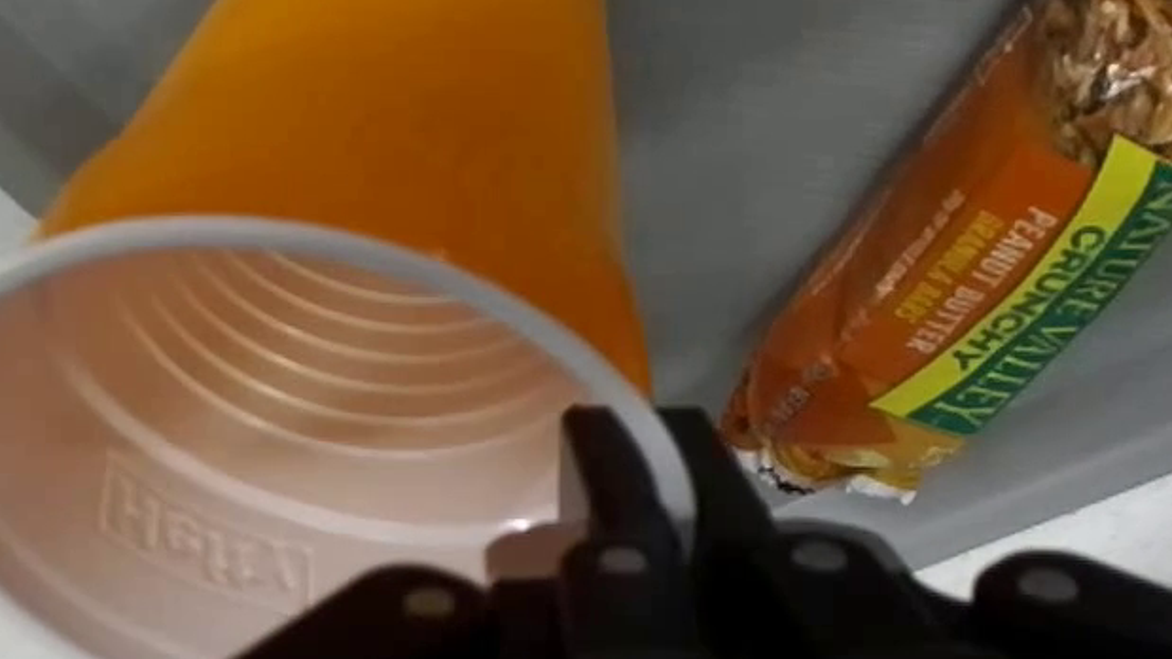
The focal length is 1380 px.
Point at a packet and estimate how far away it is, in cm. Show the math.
Location: (1140, 86)
Edges: (955, 97), (1127, 278)
Size in the image = sqrt((1127 - 955)^2 + (278 - 97)^2) = 250 px
Actual size ≈ 4.2 cm
Distance = focal length * actual size / size in the image = 1380 * 4.2 / 250 = 23.2 cm
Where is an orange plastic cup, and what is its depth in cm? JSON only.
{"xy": [239, 398], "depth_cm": 20.5}
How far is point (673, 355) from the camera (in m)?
0.29
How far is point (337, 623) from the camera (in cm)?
11.6
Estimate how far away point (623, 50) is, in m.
0.25
